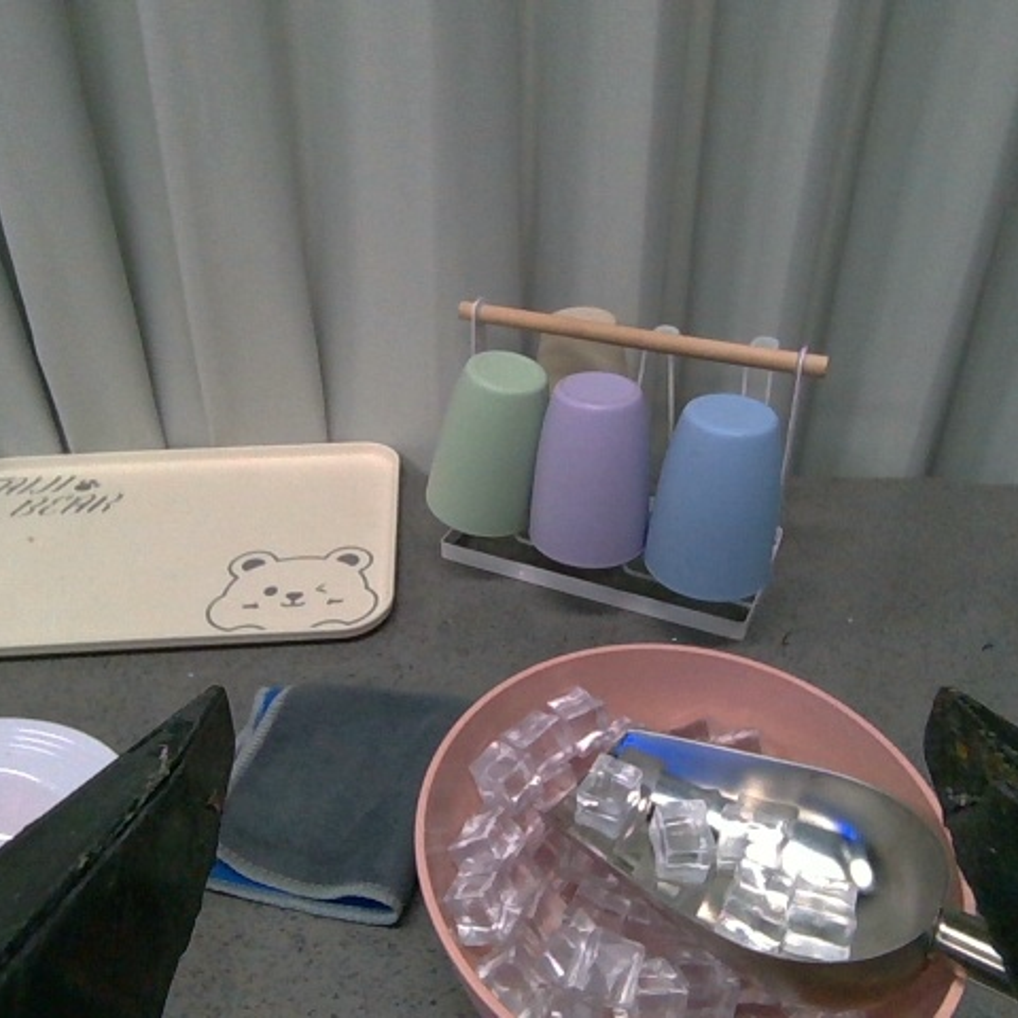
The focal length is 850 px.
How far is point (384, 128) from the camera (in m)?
0.612
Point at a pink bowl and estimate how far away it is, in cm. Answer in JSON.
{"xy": [664, 688], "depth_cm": 39.8}
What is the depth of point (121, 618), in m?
0.578
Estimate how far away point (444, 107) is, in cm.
59.6
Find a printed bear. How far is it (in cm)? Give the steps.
Location: (310, 592)
Edges: (220, 594), (366, 587)
Apparent span = sqrt((366 - 220)^2 + (594 - 587)^2) = 146 px
Real span: about 10.4 cm
Depth = focal length * real span / apparent span = 850 * 10.4 / 146 = 60.5 cm
